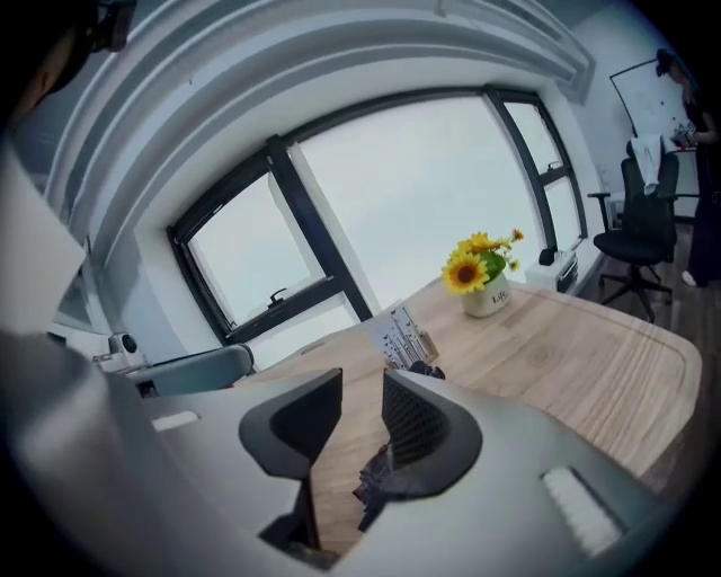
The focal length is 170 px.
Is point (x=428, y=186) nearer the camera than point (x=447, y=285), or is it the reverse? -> point (x=447, y=285)
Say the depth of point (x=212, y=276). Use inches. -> 36.6
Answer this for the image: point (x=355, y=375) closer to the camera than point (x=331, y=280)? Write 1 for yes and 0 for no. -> 1
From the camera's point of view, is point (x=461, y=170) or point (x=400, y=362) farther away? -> point (x=461, y=170)
